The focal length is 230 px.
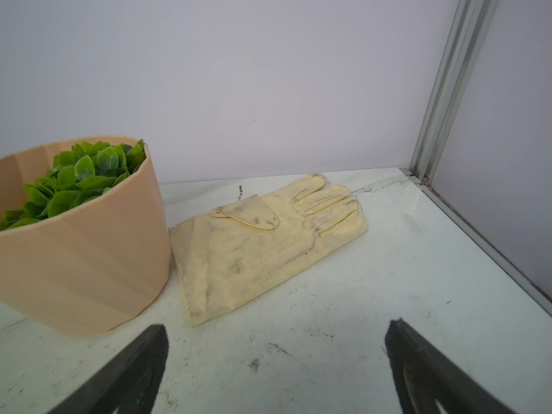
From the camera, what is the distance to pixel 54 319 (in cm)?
17.2

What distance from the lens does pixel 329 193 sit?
1.099 ft

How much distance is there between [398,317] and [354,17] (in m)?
0.344

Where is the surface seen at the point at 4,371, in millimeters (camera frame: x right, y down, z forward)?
(-211, 120, 182)

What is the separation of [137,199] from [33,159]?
130 mm

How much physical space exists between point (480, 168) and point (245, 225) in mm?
335

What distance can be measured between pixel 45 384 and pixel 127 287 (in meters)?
0.086

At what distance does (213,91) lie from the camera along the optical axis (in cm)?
34.6

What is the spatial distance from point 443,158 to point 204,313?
16.61 inches

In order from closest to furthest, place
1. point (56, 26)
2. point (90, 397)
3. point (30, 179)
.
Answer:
point (90, 397)
point (30, 179)
point (56, 26)

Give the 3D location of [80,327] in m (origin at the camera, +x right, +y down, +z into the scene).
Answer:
(-0.153, 0.088, 0.183)

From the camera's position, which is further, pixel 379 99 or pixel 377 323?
pixel 379 99

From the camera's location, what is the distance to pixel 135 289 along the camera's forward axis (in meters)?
0.191

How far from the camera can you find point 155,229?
195mm

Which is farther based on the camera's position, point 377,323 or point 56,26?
point 56,26

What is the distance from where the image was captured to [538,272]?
10.63 inches

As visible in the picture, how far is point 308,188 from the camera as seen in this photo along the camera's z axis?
34.7cm

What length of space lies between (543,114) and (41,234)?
44.7cm

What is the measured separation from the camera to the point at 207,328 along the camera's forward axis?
0.673ft

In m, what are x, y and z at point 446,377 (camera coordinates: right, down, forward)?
(0.046, 0.044, 0.066)

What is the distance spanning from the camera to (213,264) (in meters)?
0.249

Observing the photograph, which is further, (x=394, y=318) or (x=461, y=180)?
(x=461, y=180)

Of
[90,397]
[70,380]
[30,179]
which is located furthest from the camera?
[30,179]
